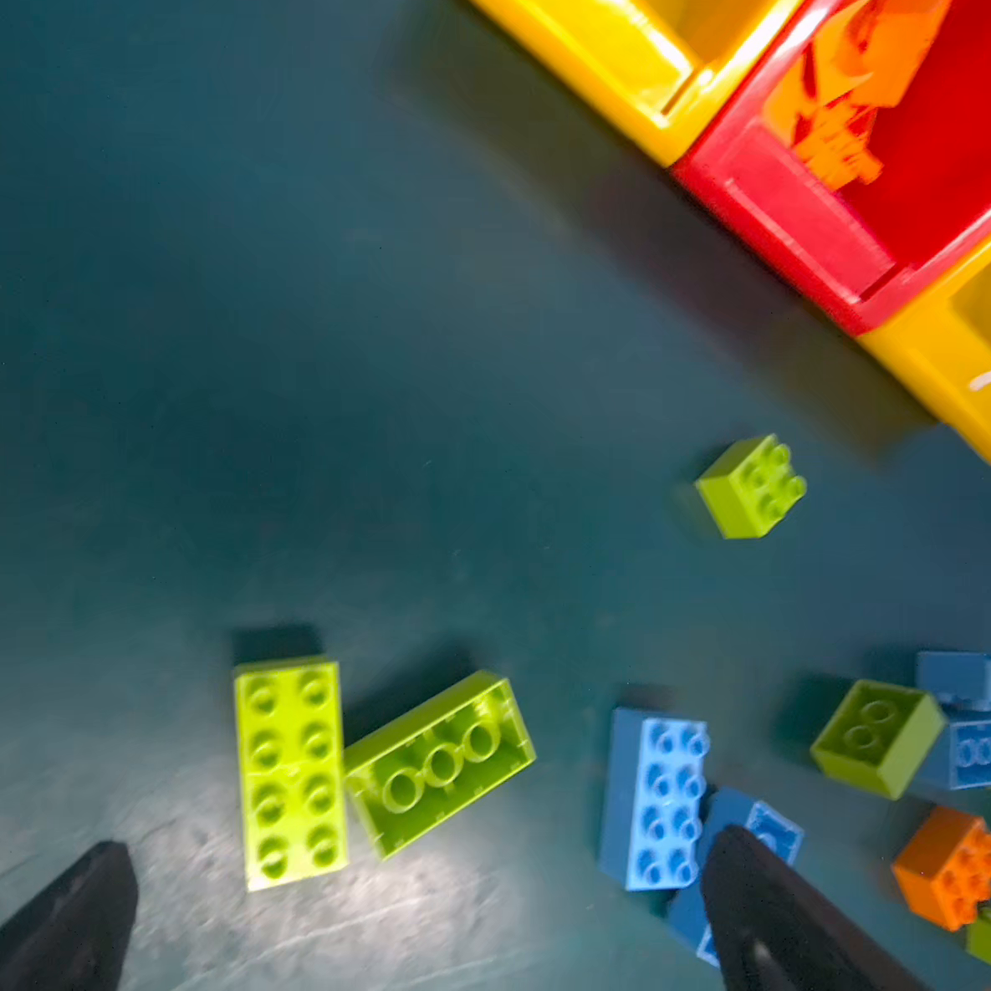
* **the small green lego near x=886, y=724 tip-to-tip length:** 5 cm
* **farther target (the small green lego near x=886, y=724, the lime green lego near x=452, y=748):** the small green lego
